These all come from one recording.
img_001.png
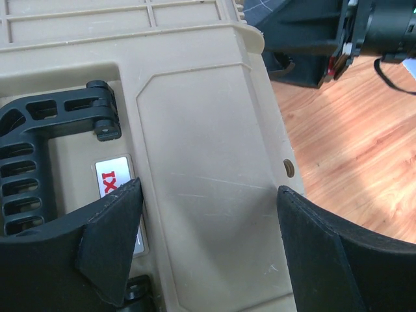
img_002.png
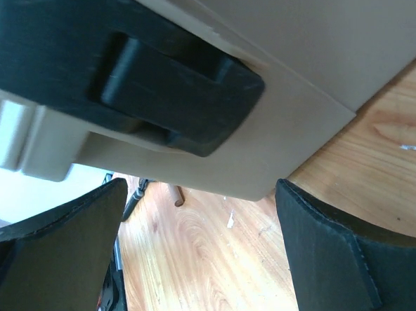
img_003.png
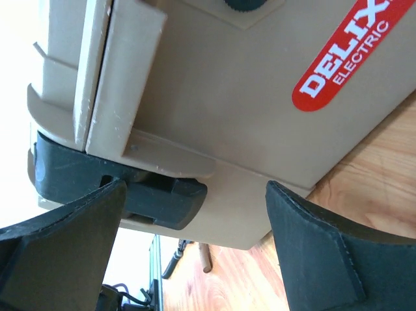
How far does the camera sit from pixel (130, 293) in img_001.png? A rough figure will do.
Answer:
130 mm
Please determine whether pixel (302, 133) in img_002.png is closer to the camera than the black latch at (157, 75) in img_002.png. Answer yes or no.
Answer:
No
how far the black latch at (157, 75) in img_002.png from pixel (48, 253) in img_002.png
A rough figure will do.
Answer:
67 mm
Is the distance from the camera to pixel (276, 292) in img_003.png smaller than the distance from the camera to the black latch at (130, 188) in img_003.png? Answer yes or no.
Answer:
No
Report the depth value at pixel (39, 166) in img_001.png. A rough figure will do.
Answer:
146 mm
